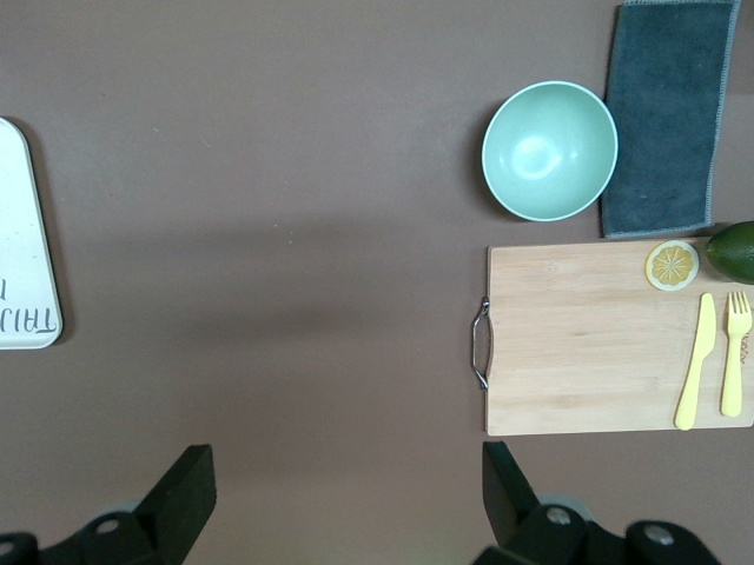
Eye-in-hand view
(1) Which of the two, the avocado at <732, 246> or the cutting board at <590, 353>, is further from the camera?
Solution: the cutting board
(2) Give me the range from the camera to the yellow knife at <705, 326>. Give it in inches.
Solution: 20.8 inches
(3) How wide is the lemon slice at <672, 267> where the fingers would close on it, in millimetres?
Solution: 60 millimetres
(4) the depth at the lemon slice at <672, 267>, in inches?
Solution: 20.1 inches
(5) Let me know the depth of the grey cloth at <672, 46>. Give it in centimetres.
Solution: 46.6 centimetres
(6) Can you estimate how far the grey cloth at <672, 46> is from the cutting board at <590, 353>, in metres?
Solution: 0.340 metres
